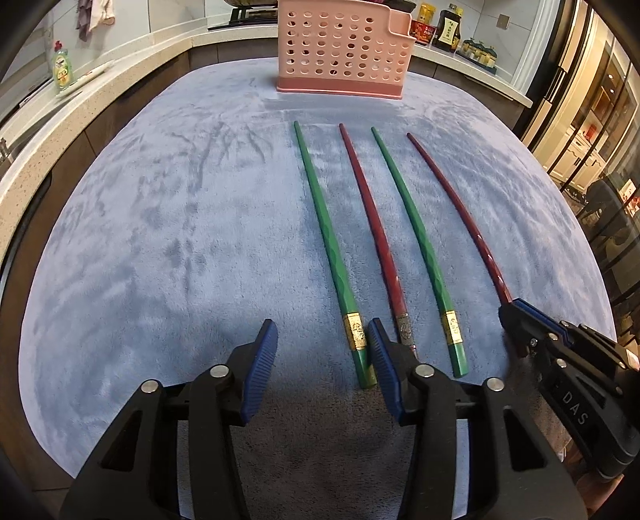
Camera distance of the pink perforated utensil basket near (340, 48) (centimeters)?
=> Approx. 22.5 cm.
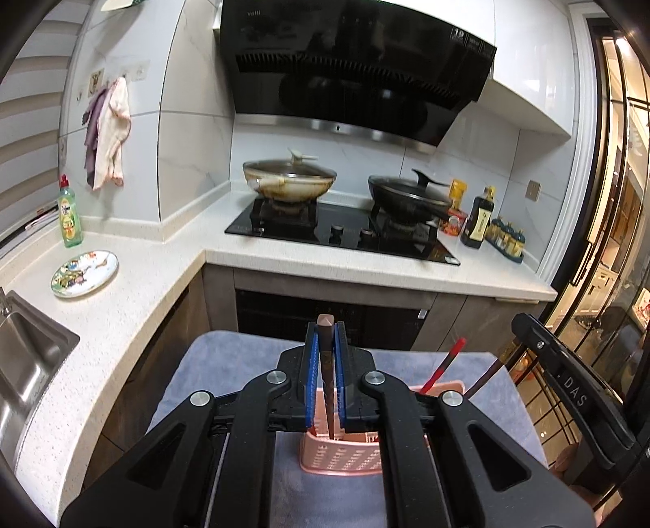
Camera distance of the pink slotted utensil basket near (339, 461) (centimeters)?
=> Approx. 22.2 cm.
